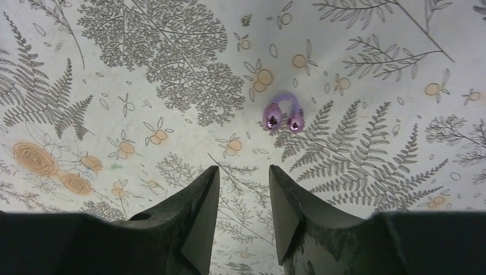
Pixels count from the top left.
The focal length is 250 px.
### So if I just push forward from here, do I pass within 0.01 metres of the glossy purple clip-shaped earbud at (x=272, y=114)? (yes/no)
no

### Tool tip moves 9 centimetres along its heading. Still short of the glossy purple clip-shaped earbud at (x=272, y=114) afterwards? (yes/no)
no

